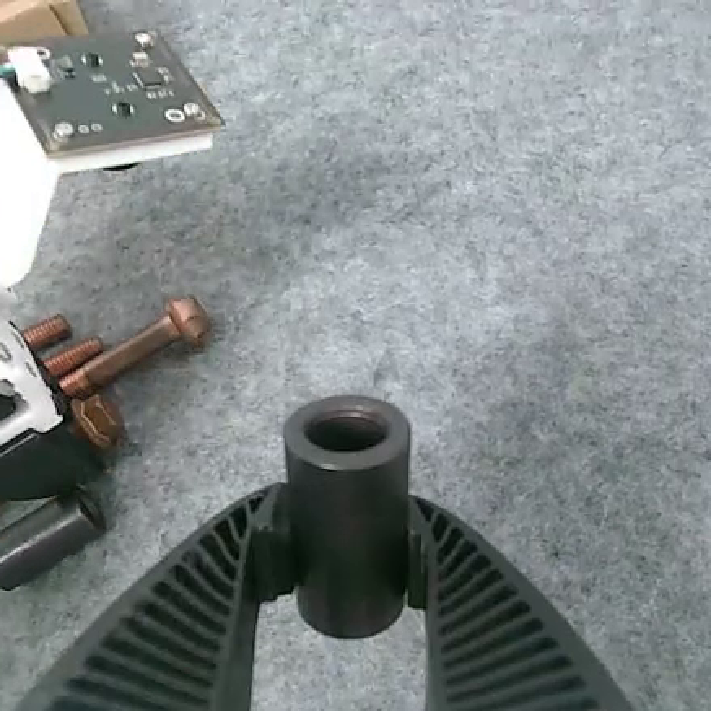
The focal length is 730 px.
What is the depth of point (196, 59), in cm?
33.0
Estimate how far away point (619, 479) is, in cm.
23.1
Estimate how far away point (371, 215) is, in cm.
28.3
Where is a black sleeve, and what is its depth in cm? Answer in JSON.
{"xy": [347, 472], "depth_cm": 10.8}
